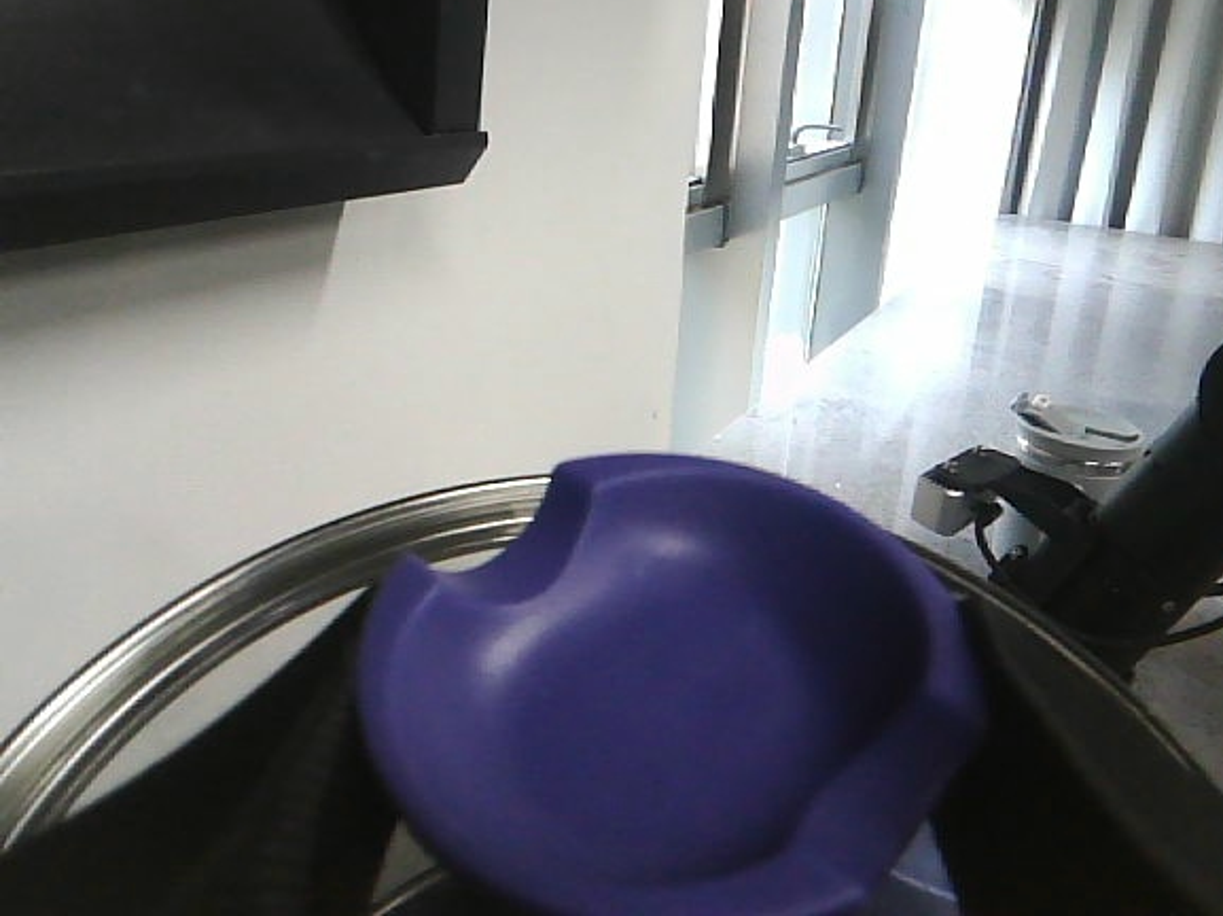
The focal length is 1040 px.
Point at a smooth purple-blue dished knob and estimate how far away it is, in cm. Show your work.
Location: (700, 702)
Opposite edges: (361, 685), (978, 685)
Apparent span = 978 − 361 = 617 px
Physical span ≈ 5.5 cm
Depth = focal length × physical span ÷ apparent span = 1040 × 5.5 ÷ 617 = 9.3 cm
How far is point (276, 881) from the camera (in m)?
0.075
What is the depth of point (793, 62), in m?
1.686
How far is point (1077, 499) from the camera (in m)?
0.521
